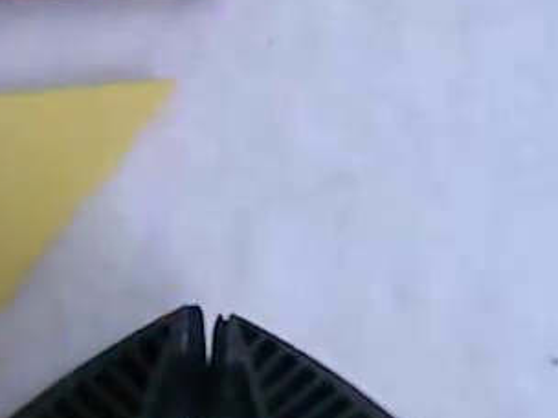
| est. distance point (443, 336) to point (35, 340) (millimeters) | 64 |
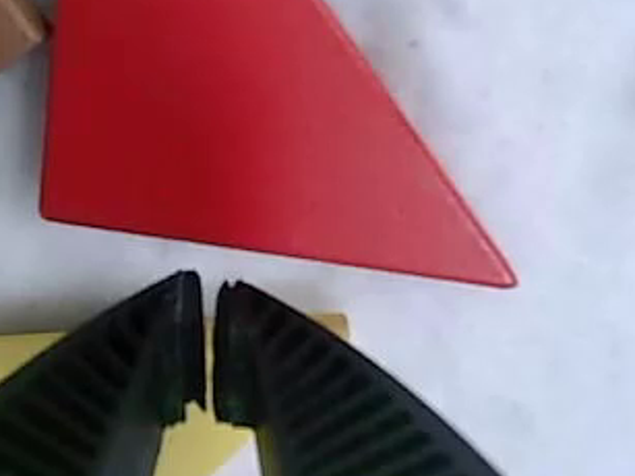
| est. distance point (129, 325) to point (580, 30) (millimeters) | 69 |
